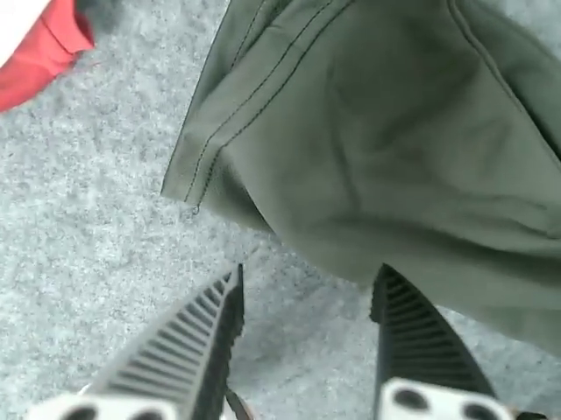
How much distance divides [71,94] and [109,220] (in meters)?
0.066

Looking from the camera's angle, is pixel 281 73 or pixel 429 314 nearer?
pixel 429 314

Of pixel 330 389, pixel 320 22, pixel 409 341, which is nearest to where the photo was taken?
pixel 409 341

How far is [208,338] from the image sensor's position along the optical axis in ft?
0.309

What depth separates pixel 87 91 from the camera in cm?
17.7

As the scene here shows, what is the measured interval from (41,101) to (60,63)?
0.97 inches

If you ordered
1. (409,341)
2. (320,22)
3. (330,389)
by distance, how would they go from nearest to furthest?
1. (409,341)
2. (320,22)
3. (330,389)

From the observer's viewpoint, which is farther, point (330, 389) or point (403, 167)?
point (330, 389)

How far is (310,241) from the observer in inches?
7.85

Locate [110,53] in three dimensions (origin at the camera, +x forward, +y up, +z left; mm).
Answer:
(169, 65, 68)

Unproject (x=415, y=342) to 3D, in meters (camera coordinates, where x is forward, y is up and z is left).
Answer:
(0.092, -0.031, -0.033)

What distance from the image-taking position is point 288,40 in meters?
0.173

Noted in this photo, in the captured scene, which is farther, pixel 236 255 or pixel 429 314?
pixel 236 255

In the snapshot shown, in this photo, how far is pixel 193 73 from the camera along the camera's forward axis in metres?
0.172

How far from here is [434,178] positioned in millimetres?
190

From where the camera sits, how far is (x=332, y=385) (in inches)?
10.78

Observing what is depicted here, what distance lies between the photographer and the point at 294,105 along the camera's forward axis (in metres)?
0.176

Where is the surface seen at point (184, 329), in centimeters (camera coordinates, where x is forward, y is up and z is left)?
(9.6, -2.9, 2.1)

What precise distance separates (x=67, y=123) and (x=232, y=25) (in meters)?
0.088

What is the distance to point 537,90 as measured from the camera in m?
0.180

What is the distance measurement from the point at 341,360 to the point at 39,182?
0.206 m

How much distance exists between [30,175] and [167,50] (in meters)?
0.097
